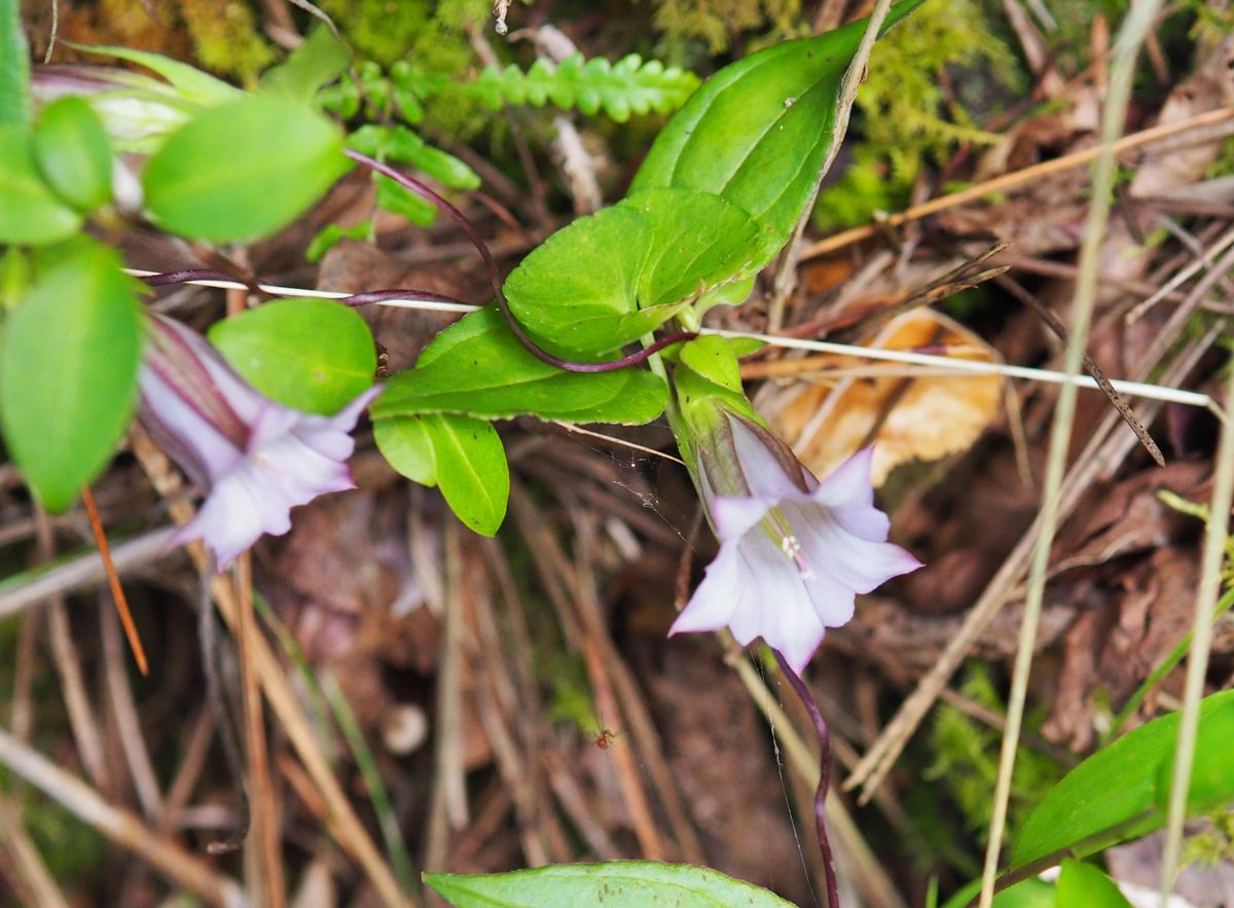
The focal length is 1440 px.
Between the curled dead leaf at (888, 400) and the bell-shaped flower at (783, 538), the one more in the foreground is the bell-shaped flower.
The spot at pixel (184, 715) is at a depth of 10.4 inches.
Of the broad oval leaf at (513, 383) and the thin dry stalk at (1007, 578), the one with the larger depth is the thin dry stalk.
